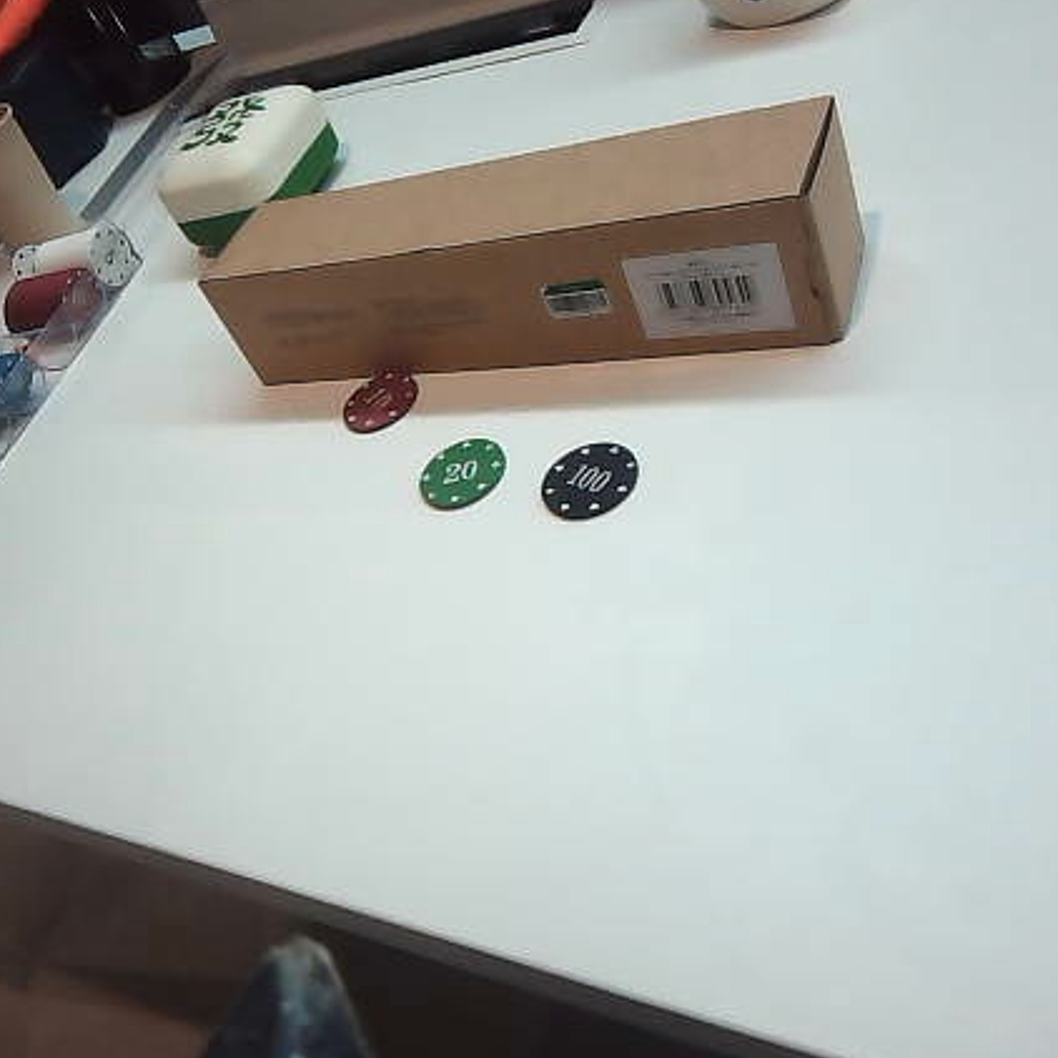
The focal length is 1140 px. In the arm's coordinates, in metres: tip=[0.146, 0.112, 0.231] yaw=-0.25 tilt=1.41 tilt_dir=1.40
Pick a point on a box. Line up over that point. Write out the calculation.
Box: at (693, 236)
Where the gripper would land: below the image
Offset right in the image: about 0.052 m
Offset up in the image: about 0.342 m
Image right, in the arm's axes = (cos(yaw), sin(yaw)) = (cos(-0.25), sin(-0.25)) = (0.969, -0.247)
Image up, in the arm's axes = (-sin(yaw), cos(yaw)) = (0.247, 0.969)
Move = offset right * image right + offset up * image up = 0.052 * (0.969, -0.247) + 0.342 * (0.247, 0.969) = (0.135, 0.319) m
New position = tip + move = (0.146, 0.112) + (0.135, 0.319) = (0.281, 0.431) m
Distance to move = sqrt(0.135^2 + 0.319^2) = 0.346 m
Lined up before moving (within 0.02 m)? 0.346 >= 0.02, so no
